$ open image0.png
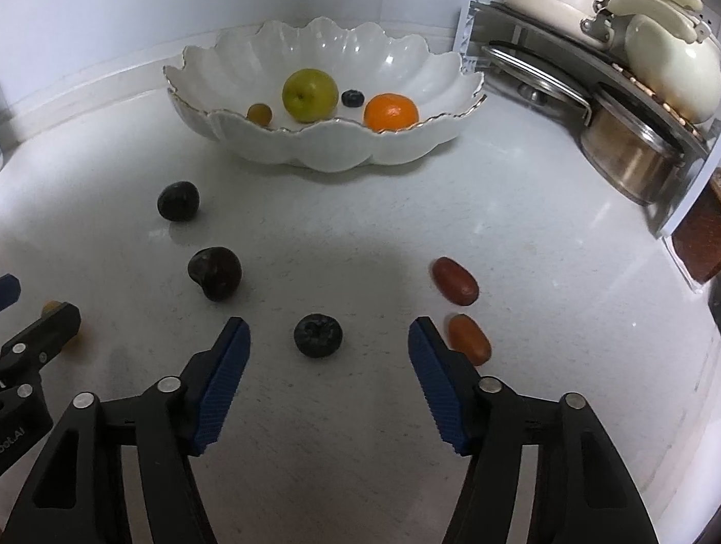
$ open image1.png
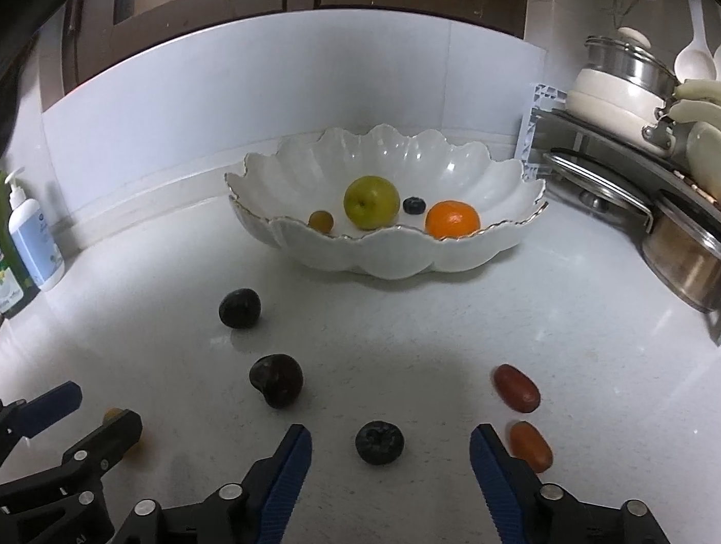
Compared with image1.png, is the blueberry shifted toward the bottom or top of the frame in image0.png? top
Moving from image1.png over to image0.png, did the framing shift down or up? down
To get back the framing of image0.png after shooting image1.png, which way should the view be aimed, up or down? down
